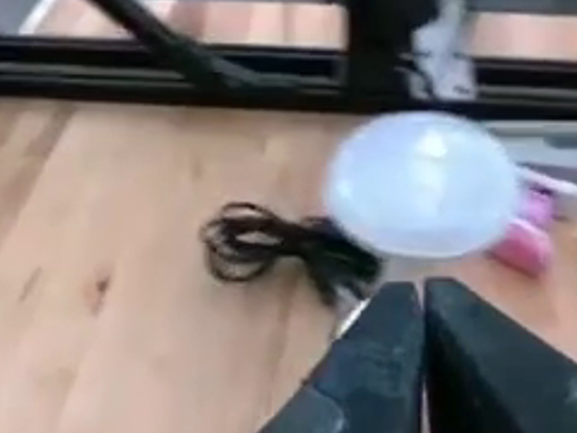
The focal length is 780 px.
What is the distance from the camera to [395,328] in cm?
8.7

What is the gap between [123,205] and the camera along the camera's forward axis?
1.949 feet

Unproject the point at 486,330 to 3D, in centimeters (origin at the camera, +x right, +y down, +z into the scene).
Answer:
(2.2, 1.3, 8.5)

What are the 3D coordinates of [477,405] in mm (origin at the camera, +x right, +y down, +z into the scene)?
(18, 18, 75)

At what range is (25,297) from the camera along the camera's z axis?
53.6cm

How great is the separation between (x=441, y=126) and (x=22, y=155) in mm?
378

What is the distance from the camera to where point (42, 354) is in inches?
19.80

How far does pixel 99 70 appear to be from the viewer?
0.69m

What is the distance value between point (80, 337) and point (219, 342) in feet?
0.29

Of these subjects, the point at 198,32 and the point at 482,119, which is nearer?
the point at 482,119

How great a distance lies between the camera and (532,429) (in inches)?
2.50

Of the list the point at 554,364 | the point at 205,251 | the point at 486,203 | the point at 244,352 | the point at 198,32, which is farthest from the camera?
the point at 198,32

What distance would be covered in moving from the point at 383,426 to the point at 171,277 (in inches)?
19.13

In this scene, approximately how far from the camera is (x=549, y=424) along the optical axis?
6.4 cm

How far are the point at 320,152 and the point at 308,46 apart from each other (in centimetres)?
15.6

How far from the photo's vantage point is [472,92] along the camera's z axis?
25.76 inches

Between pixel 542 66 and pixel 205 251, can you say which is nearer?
pixel 205 251

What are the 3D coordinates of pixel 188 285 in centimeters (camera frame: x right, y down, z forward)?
(-6.6, 4.6, 53.7)

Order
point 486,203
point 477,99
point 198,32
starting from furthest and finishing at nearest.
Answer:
point 198,32
point 477,99
point 486,203

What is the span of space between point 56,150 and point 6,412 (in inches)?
9.33

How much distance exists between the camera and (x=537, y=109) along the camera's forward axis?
0.64 meters

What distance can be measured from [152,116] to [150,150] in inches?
1.71

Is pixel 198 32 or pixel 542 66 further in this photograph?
pixel 198 32
